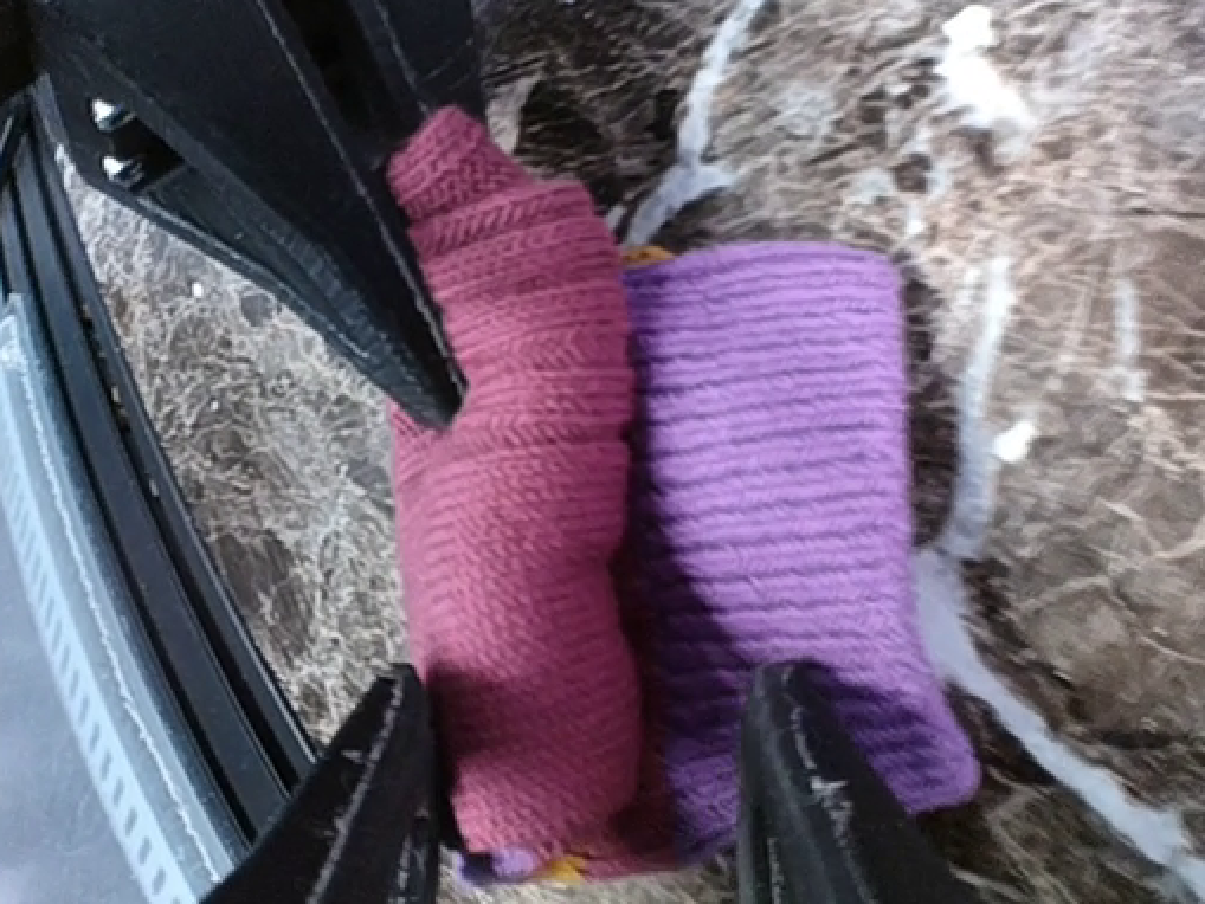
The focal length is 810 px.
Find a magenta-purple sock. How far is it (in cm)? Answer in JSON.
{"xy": [768, 509], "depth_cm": 9.0}
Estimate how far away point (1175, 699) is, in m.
0.073
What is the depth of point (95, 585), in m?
0.221
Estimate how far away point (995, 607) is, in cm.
8.7
